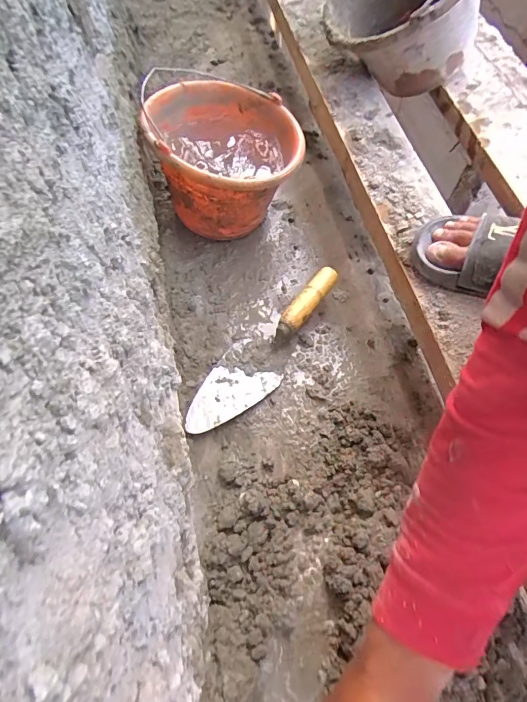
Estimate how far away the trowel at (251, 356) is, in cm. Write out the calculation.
Opposite edges: (338, 276), (185, 430)
Real size ≈ 32.4 cm
Apparent size = √((338 - 185)² + (430 - 276)²) = 217 px
Focal length ≈ 400 px
Depth = focal length × real size / apparent size = 400 × 32.4 / 217 = 59.7 cm
